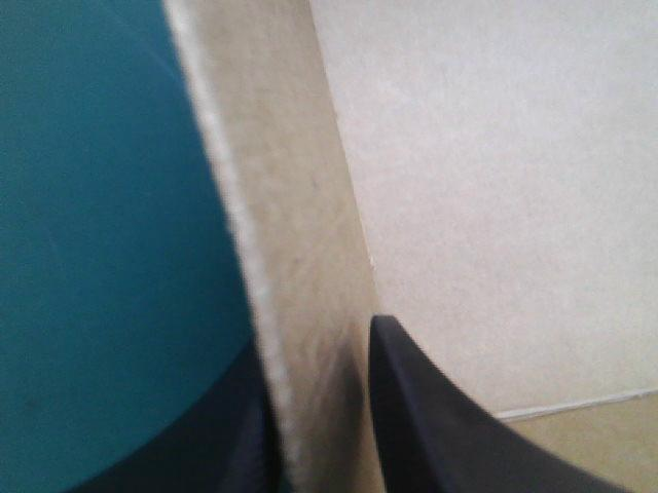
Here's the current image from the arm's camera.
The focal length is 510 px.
At what distance from the camera does the surface at (600, 342) appear? Report lengths in cm. Answer in JSON.
Answer:
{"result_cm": 17.0}
Estimate the camera's range to the surface at (184, 354). Report lengths in cm. Answer in JSON.
Answer:
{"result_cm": 18.9}
Estimate the camera's range to the surface at (495, 445). Report lengths in cm. Answer in JSON.
Answer:
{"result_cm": 6.8}
Need to know the nearer one: the surface at (228, 430) or the surface at (141, 333). Answer in JSON.
Answer:
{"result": "surface at (228, 430)"}
Estimate how far from the lens the surface at (445, 348) is. Report lengths in cm. Answer in JSON.
Answer:
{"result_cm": 17.2}
Work out how far the surface at (429, 178) is from the camera's viewpoint. Report lengths in cm. Answer in JSON.
Answer:
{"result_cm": 16.1}
Determine the distance from the surface at (495, 445) to the surface at (141, 333). Report lengths in cm. Answer in JSON.
Answer:
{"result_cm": 15.2}
